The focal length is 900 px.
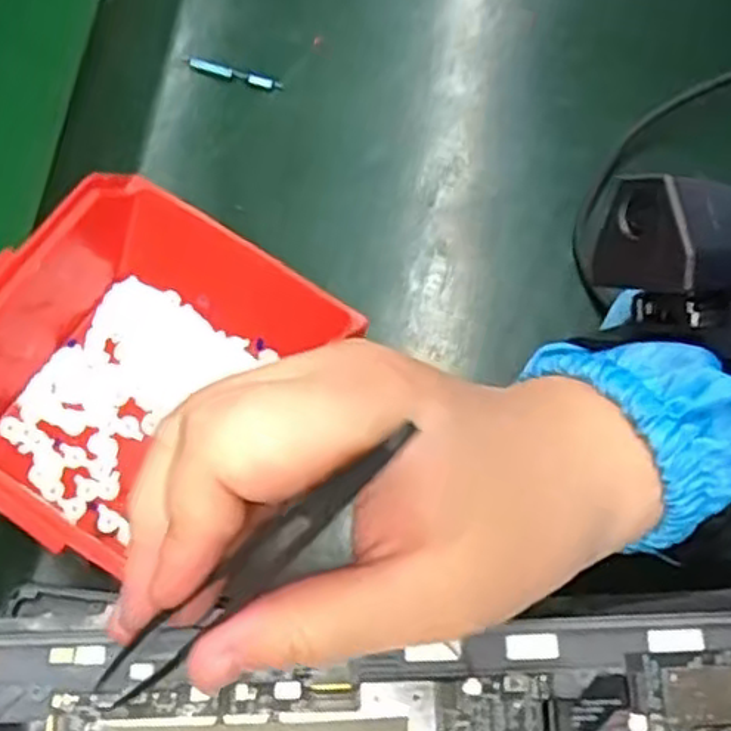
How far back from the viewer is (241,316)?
0.374 metres

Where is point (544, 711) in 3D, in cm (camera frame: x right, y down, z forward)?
(4.4, 8.6, 21.9)

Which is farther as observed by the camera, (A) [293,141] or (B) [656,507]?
(A) [293,141]

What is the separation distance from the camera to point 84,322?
38.8 cm

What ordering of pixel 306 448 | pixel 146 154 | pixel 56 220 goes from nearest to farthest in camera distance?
pixel 306 448
pixel 56 220
pixel 146 154

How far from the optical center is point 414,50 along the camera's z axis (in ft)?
1.462

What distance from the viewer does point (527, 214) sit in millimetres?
418

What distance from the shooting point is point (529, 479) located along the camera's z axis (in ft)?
0.633

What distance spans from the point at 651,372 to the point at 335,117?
0.247 m

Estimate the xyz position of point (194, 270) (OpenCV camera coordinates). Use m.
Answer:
(-0.072, -0.039, 0.377)

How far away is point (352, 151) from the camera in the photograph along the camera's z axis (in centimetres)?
42.5

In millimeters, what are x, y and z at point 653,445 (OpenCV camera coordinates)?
(71, 20, 222)

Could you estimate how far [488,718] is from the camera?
0.219 m

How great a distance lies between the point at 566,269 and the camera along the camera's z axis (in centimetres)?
40.5

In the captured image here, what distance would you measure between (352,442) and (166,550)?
0.152ft

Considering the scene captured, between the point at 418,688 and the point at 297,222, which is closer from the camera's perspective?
the point at 418,688

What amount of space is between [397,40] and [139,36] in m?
0.126

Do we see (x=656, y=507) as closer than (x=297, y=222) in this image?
Yes

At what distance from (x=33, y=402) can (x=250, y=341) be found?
9.4 cm

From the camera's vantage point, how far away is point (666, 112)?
1.377 ft

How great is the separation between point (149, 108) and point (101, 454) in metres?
0.169

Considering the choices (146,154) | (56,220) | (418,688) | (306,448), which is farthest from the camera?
(146,154)
